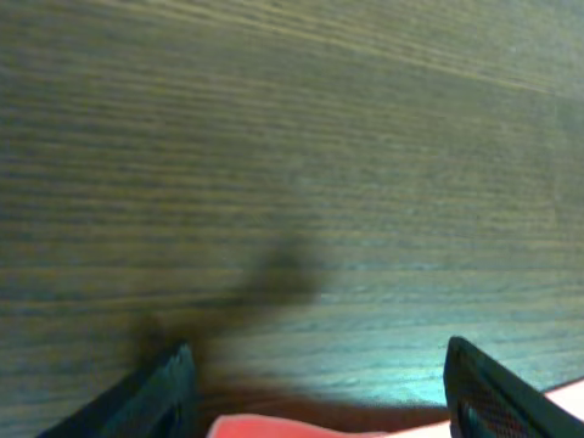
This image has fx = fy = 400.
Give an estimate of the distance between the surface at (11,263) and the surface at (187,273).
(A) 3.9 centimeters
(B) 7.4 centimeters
A
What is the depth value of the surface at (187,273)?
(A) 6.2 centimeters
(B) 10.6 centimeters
B
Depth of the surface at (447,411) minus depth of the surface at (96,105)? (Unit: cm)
2.4 centimeters.
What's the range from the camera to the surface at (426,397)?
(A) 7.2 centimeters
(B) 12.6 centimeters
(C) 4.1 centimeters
B
